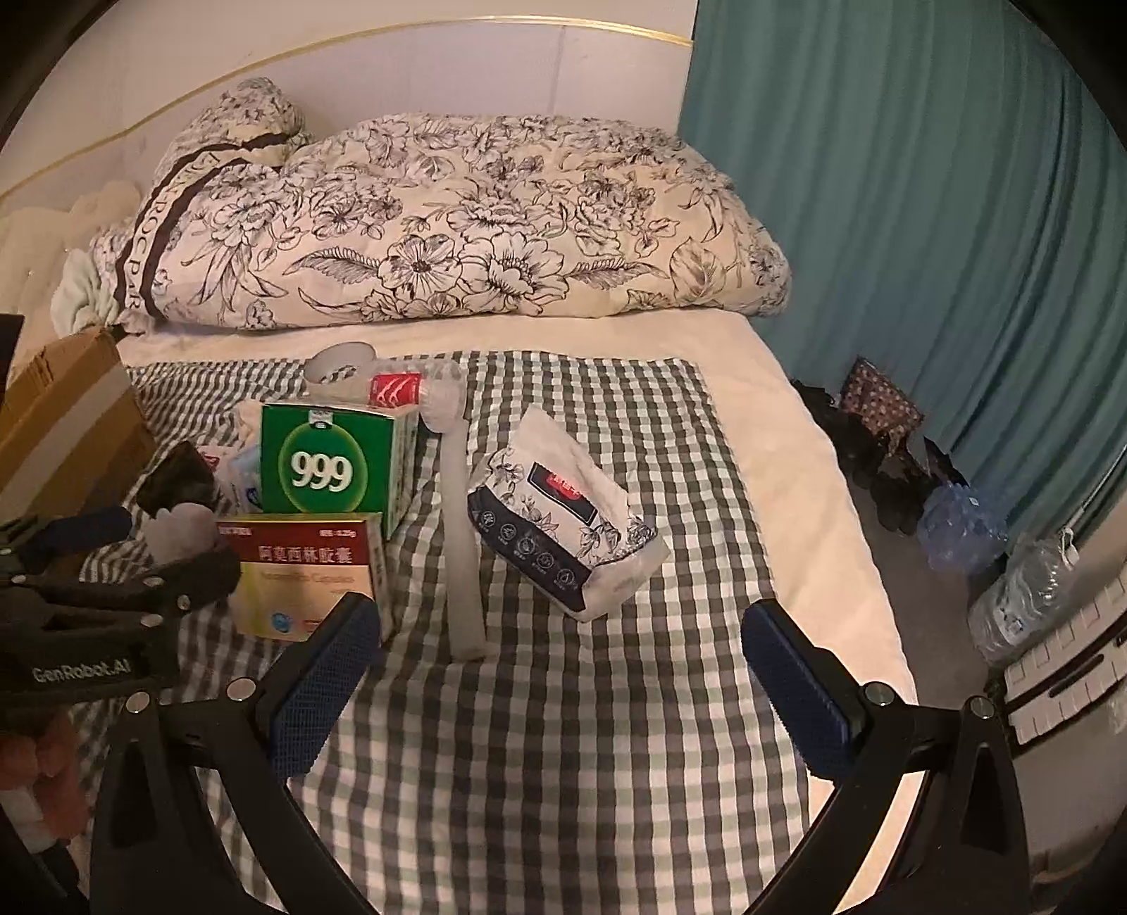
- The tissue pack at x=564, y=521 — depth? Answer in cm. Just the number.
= 26.4
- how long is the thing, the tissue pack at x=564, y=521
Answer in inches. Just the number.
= 5.0
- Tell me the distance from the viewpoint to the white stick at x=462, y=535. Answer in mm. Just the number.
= 295
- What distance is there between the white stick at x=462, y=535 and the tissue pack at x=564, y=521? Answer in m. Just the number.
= 0.079
